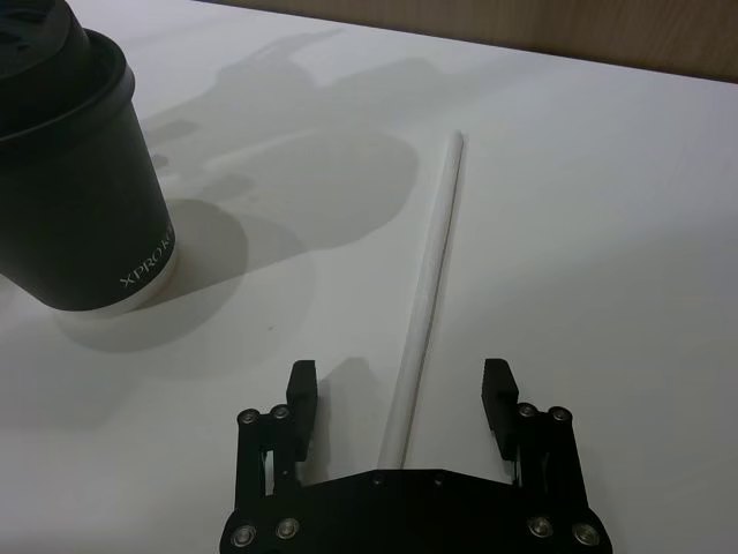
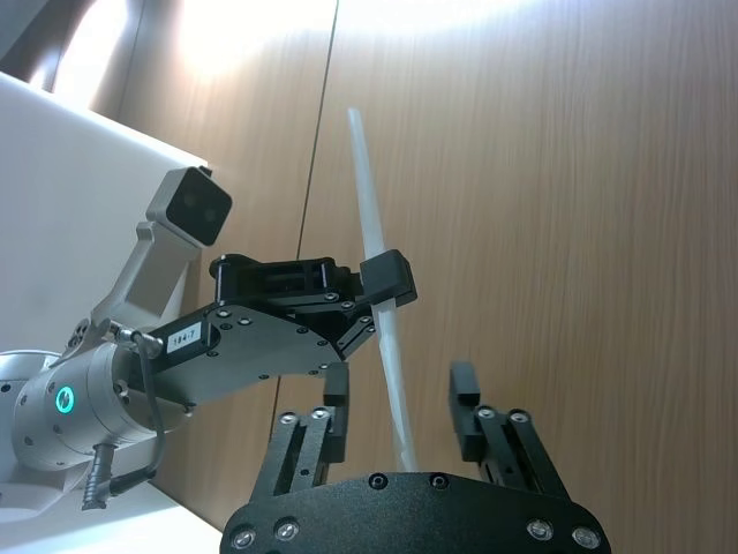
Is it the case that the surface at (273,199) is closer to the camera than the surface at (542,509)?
no
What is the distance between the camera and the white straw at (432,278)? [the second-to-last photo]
21.6 centimeters
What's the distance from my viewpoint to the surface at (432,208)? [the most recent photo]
59.6 centimeters
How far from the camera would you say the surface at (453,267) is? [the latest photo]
56.2 centimeters
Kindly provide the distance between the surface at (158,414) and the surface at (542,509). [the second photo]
18.1 centimeters
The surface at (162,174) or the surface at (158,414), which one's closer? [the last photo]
the surface at (158,414)
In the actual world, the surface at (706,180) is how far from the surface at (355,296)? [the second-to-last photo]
21.2 centimeters
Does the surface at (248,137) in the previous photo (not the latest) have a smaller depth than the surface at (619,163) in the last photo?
yes
